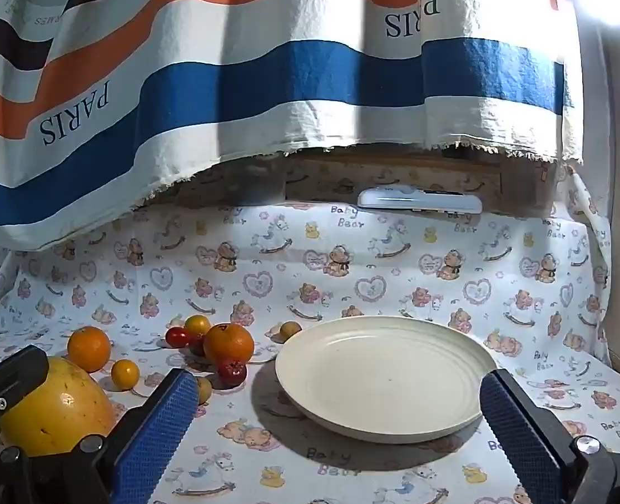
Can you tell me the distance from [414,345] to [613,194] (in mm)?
343

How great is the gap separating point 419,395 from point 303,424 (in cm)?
10.1

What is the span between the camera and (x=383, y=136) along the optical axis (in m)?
0.395

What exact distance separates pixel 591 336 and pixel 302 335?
1.283ft

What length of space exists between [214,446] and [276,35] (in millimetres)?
369

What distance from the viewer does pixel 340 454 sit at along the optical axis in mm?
203

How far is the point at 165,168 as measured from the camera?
0.280 meters

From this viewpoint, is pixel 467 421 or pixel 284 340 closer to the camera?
pixel 467 421

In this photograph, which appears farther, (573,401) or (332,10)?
(332,10)

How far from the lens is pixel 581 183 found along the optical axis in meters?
0.347

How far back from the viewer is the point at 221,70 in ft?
1.047

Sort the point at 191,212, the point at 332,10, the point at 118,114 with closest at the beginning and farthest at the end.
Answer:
the point at 332,10 → the point at 118,114 → the point at 191,212

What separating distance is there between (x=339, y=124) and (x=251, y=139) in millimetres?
95

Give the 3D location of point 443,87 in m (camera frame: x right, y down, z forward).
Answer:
(0.130, -0.168, 0.296)

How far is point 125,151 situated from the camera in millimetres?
325

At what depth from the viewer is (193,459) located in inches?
7.59

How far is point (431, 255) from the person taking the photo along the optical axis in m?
0.373

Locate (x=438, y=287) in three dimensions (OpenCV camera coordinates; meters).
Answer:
(0.151, 0.041, 0.381)

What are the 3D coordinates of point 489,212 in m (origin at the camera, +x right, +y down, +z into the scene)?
(0.211, -0.050, 0.364)

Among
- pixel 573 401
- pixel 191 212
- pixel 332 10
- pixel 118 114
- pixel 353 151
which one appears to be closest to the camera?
pixel 573 401

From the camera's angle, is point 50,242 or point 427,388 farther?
point 50,242

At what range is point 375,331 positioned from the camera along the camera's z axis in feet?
1.165

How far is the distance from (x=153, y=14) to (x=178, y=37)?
0.081m
